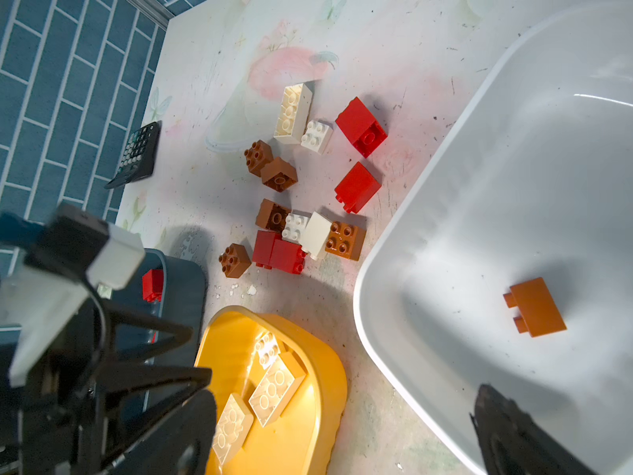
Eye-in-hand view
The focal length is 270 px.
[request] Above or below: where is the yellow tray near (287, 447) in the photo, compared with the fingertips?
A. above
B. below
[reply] B.
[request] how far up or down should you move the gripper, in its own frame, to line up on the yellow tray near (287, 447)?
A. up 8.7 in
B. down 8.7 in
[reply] B.
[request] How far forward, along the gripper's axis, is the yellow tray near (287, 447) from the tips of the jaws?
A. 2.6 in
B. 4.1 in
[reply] B.
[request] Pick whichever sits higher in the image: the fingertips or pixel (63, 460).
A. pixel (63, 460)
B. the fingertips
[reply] B.
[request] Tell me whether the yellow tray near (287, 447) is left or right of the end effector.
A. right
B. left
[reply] B.
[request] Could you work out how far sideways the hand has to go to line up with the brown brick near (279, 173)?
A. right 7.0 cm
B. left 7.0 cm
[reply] B.
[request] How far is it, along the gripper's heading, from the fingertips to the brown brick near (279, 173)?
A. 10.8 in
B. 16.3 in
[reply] A.
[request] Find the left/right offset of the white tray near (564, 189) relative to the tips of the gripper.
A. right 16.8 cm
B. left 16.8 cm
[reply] A.
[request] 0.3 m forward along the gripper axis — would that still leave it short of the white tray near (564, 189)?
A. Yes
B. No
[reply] B.
